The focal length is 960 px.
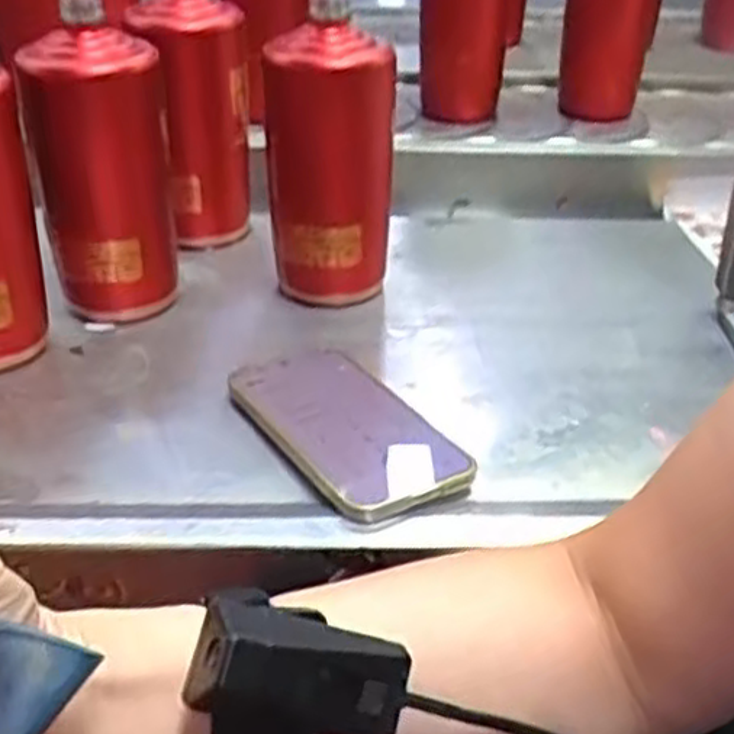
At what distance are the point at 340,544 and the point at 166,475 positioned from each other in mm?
109

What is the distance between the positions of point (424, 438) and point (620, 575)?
16.4 centimetres

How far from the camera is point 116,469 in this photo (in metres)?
0.507

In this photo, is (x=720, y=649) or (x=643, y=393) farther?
(x=643, y=393)

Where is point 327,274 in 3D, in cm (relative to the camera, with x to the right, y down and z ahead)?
(-2.7, -6.3, 66.1)

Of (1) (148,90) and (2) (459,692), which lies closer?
(2) (459,692)

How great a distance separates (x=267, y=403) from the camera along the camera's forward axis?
541 mm

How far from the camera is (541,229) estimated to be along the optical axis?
2.697ft

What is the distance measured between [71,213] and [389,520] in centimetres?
34.1

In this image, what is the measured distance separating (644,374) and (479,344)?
0.108 metres

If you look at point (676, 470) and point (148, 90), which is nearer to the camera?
point (676, 470)

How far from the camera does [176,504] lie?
47.6cm

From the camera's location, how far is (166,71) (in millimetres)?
623

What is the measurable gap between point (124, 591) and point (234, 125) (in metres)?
0.390

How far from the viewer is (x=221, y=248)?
76.2 cm

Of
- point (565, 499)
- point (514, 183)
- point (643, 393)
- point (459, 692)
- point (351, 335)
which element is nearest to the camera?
point (459, 692)

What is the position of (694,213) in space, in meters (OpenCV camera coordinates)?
(0.298, -0.140, 0.867)

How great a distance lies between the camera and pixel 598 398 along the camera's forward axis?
1.865 ft

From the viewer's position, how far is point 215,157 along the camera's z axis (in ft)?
2.352

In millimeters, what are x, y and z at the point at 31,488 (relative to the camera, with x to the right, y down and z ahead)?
(-168, 61, 491)

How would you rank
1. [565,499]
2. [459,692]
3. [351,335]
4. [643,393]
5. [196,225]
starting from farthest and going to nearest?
1. [196,225]
2. [351,335]
3. [643,393]
4. [565,499]
5. [459,692]

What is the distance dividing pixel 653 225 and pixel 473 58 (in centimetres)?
24.6

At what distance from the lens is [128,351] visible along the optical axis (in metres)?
0.618
